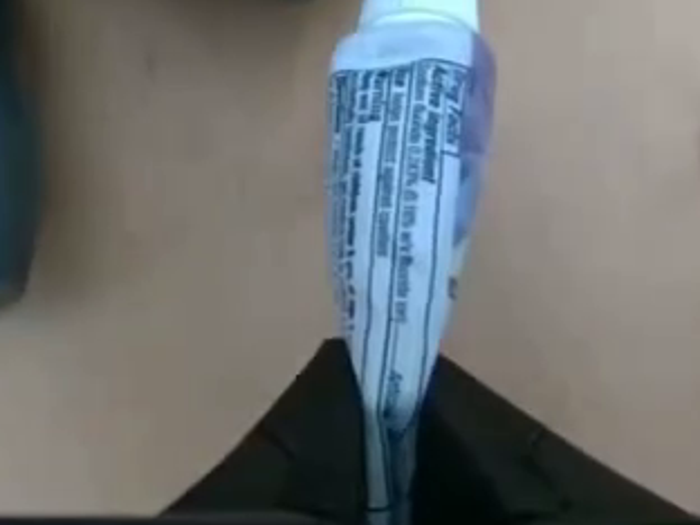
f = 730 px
Operator: Camera-to-spot at x=638, y=169 range? [millimetres] Roughly is fine. Return JSON.
Robot: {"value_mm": 127}
Operator: which one is more distant the small white tube at pixel x=398, y=151 or the spot at x=472, y=277
Return JSON.
Robot: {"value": "spot at x=472, y=277"}
Operator: Which is nearer in depth, the spot at x=375, y=494 or the spot at x=604, y=207? Return JSON.
Robot: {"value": "spot at x=375, y=494"}
Operator: Looking from the camera, how much further away is the spot at x=613, y=218 than the spot at x=479, y=66? [millimetres] Roughly is fine. Return JSON.
Robot: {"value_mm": 30}
